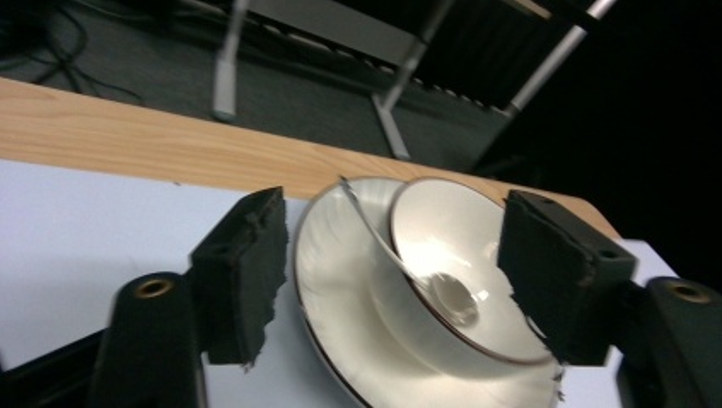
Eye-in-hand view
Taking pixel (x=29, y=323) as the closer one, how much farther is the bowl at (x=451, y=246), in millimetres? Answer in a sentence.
I'd say 88 millimetres.
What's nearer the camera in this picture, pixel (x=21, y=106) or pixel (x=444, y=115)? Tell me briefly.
Pixel (x=21, y=106), it seems.
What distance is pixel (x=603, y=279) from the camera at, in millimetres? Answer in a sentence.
Its depth is about 70 millimetres.
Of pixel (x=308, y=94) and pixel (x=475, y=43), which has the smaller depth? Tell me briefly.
Pixel (x=308, y=94), it seems.
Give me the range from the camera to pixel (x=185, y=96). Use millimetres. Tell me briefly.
Roughly 1301 millimetres from the viewpoint.
